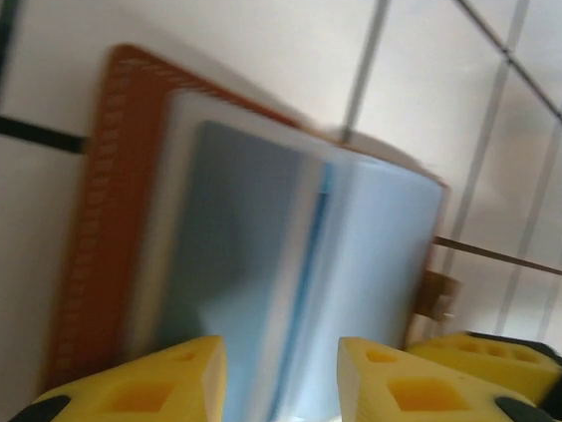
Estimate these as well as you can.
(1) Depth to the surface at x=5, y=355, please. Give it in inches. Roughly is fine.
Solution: 3 inches
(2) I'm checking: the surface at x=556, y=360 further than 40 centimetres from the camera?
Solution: no
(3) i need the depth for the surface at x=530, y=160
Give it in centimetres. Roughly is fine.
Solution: 25 centimetres
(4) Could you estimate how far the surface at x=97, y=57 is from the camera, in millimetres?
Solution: 85 millimetres
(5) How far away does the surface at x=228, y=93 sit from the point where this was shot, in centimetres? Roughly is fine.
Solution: 11 centimetres
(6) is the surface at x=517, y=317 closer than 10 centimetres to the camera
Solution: no
